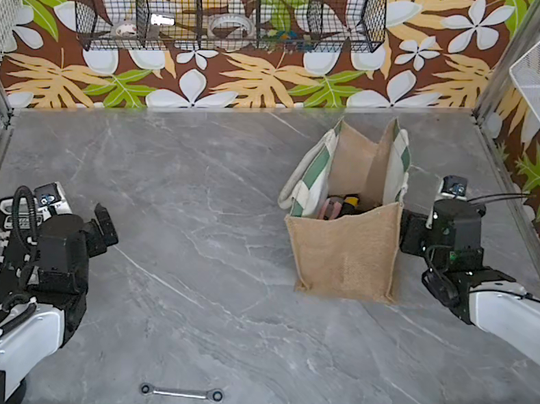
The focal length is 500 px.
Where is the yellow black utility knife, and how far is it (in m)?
(350, 204), 1.019 m
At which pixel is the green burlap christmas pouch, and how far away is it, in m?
(357, 258), 0.868 m
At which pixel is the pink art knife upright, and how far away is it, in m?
(332, 209), 0.997 m
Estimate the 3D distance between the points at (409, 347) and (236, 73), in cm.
67.6
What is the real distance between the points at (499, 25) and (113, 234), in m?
0.914
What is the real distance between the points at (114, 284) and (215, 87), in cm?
53.1
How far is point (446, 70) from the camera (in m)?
1.166
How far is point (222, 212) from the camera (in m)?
1.047
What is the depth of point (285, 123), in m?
1.204
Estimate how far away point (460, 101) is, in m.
1.253
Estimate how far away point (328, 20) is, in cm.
101.7
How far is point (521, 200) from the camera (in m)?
1.124
